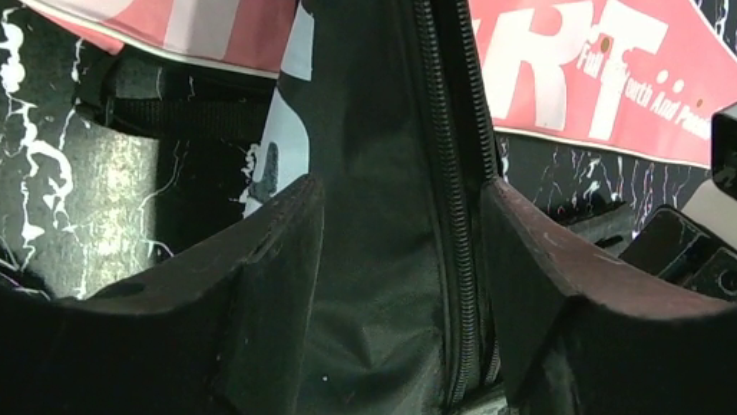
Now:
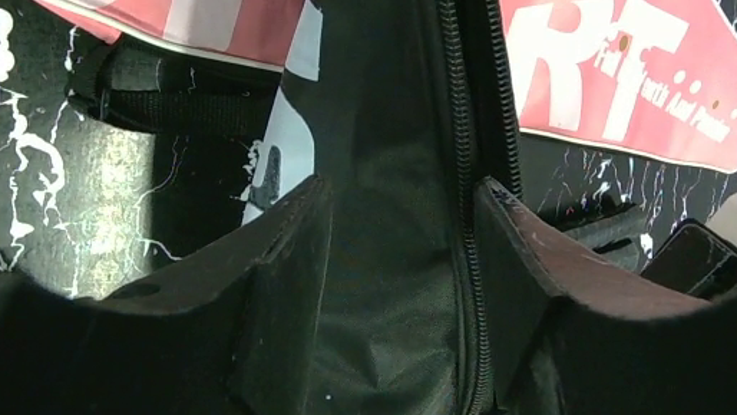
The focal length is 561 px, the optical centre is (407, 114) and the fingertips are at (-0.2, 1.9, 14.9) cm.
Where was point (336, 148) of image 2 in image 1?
[326, 142]
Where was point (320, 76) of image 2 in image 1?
[313, 76]
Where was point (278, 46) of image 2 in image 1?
[272, 54]
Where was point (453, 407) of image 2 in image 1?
[441, 383]
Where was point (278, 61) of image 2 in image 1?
[273, 67]
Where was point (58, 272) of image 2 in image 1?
[67, 272]
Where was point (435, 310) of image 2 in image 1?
[421, 291]
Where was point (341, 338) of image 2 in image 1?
[336, 322]
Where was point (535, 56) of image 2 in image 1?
[519, 59]
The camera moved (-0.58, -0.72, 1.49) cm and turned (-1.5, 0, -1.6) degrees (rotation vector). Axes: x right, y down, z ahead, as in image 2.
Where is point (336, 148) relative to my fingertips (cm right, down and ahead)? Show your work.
Same point in image 1: (326, 142)
Lens distortion: small
Corrected for the turn = (326, 142) rotated by (1.5, 0, 1.6) degrees = (326, 125)
Shift in y = 125 - 148 = -23 px
Pixels from centre = 125 - 114 = 11 px
Depth = (focal length * move down - pixels from centre * move ahead) / shift = (561 * (-0.72) - 11 * 1.49) / (-23) = (-403.92 - 16.39) / (-23) = -420.31 / (-23) = 18.3 cm
Right of the camera = (x - centre x) * depth / focal length = (336 - 407) * 18.3 / 561 = -2.3 cm
Down from the camera = (y - centre y) * depth / focal length = (148 - 114) * 18.3 / 561 = 1.1 cm
Offset = (right, down, depth) - fingertips = (-2.3, 1.1, 18.3) - (-0.2, 1.9, 14.9) = (-2.1, -0.8, 3.4) cm
If I closed now, would that point be between the fingertips? no
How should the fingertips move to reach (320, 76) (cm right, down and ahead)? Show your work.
Same point in image 1: (313, 76)
Lens distortion: small
Corrected for the turn = (313, 76) rotated by (1.5, 0, 1.6) degrees = (314, 59)
Shift in y = 59 - 76 = -17 px
Pixels from centre = 59 - 114 = -55 px
Depth = (focal length * move down - pixels from centre * move ahead) / shift = (561 * (-0.72) - (-55) * 1.49) / (-17) = (-403.92 - (-81.95)) / (-17) = -321.97 / (-17) = 18.9 cm
Right of the camera = (x - centre x) * depth / focal length = (320 - 407) * 18.9 / 561 = -2.9 cm
Down from the camera = (y - centre y) * depth / focal length = (76 - 114) * 18.9 / 561 = -1.3 cm
Offset = (right, down, depth) - fingertips = (-2.9, -1.3, 18.9) - (-0.2, 1.9, 14.9) = (-2.7, -3.2, 4.0) cm
If I closed now, would that point be between the fingertips? no
